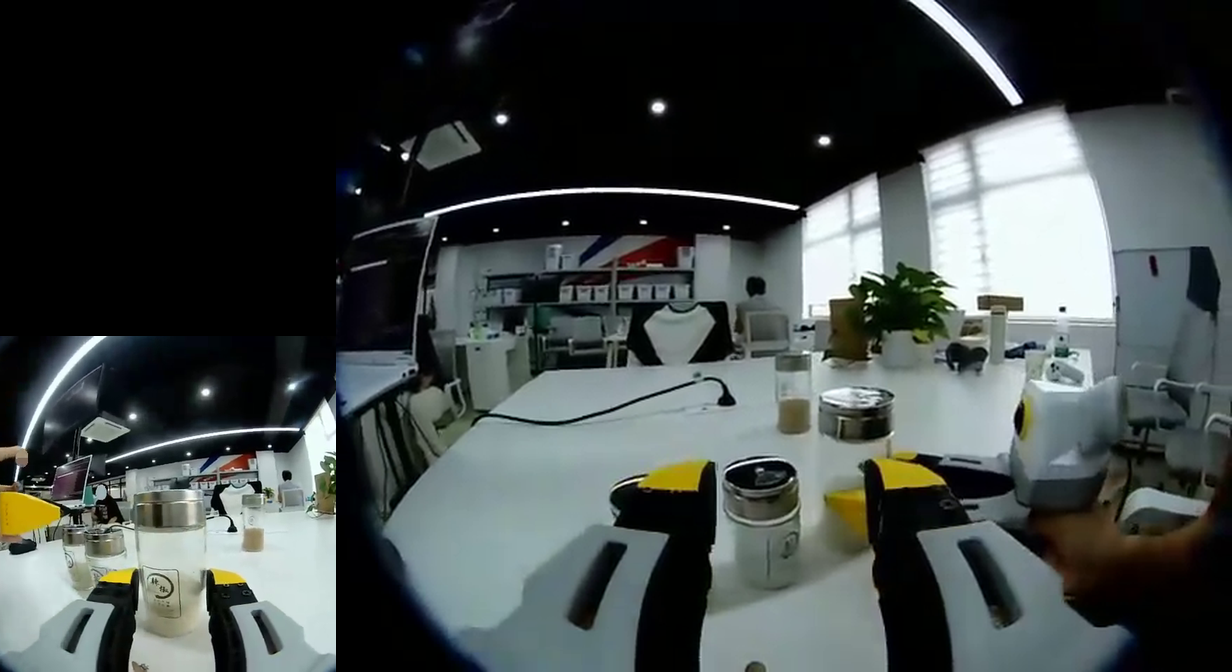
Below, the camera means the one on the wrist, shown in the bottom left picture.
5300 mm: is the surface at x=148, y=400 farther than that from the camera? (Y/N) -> N
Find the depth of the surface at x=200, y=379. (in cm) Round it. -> I'd estimate 184 cm.
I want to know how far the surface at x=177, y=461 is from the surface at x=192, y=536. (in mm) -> roughly 5795 mm
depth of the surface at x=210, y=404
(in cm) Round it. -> The camera is 256 cm from the surface at x=210, y=404.
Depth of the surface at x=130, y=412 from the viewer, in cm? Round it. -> About 276 cm from the camera.
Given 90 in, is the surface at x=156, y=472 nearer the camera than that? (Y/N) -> N
